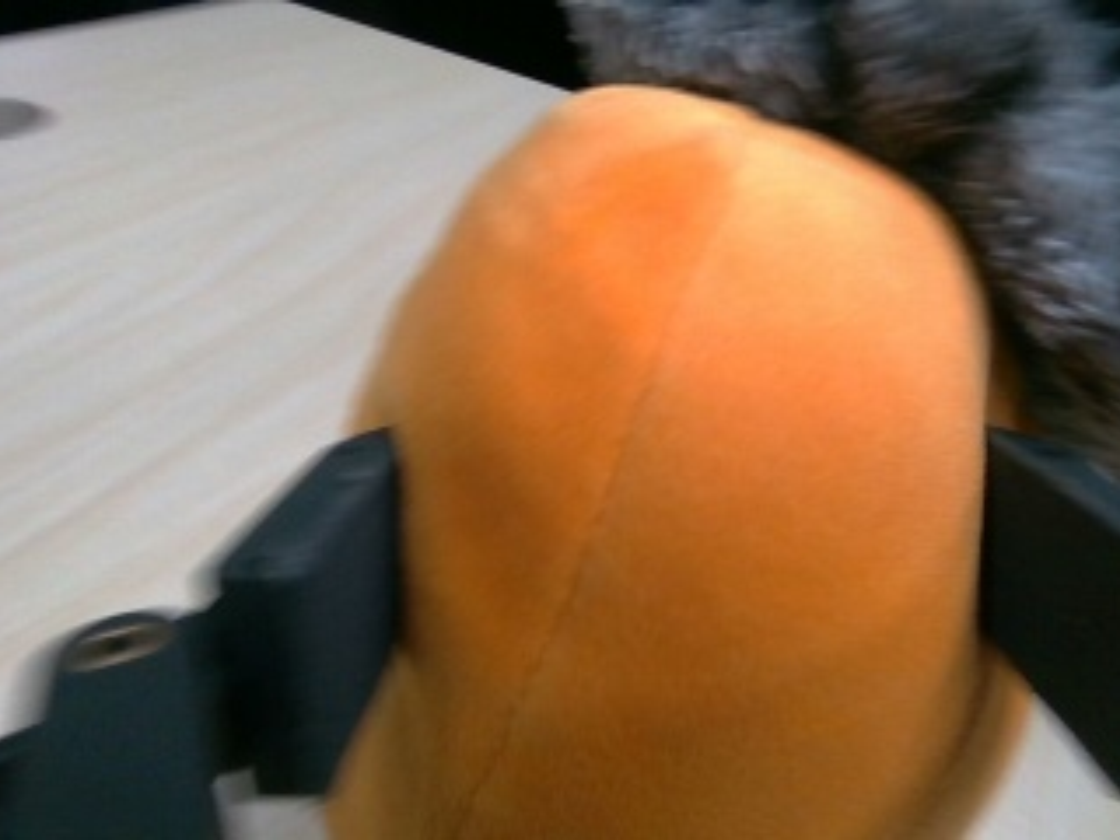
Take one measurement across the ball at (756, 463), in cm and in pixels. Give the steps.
Actual size ≈ 6.5 cm
Edges: (400, 463), (981, 463)
Apparent size = 981 - 400 = 581 px
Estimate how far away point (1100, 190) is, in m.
0.096
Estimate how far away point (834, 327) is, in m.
0.076
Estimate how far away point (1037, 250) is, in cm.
9.8
